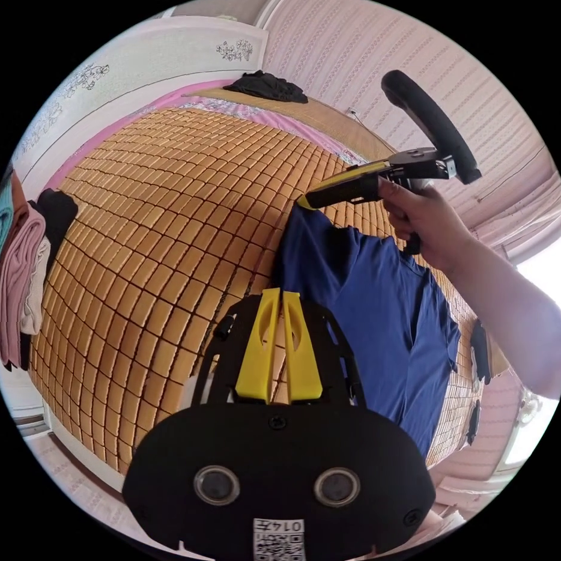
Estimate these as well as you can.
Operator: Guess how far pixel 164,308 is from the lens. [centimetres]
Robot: about 15.2 cm
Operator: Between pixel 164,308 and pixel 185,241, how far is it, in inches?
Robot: about 3.3 in
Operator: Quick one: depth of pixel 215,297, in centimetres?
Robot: about 17.4 cm
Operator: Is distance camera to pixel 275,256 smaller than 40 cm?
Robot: yes
